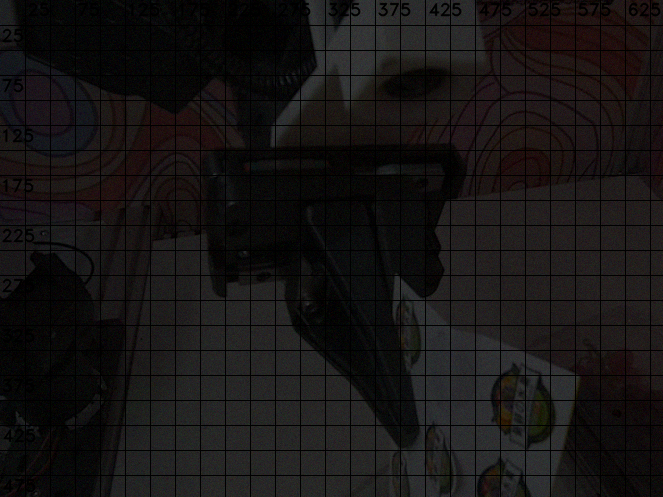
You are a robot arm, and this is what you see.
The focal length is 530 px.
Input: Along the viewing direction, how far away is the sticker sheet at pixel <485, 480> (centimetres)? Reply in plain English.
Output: The camera depth at the sticker sheet at pixel <485, 480> is 14.6 cm.
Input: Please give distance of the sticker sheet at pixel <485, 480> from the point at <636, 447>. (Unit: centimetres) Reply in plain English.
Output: The sticker sheet at pixel <485, 480> and the point at <636, 447> sit about 31.8 cm from each other.
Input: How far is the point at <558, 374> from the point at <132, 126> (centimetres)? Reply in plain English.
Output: The point at <558, 374> and the point at <132, 126> sit about 70.7 cm from each other.
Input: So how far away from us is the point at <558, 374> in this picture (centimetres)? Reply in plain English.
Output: The range from the camera to the point at <558, 374> is 11.7 cm.
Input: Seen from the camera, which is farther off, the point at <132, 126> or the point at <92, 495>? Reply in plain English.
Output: Of the point at <132, 126> and the point at <92, 495>, the one with the larger depth is the point at <132, 126>.
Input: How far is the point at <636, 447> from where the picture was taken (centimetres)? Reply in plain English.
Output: As far as I can tell, the point at <636, 447> is 37.6 cm from the camera.
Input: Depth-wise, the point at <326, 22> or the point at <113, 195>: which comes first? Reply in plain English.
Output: Comparing the point at <326, 22> with the point at <113, 195>, the nearer to the camera is the point at <326, 22>.
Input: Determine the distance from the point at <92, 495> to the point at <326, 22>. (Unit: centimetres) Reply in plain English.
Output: The distance from the point at <92, 495> to the point at <326, 22> is 45.1 cm.
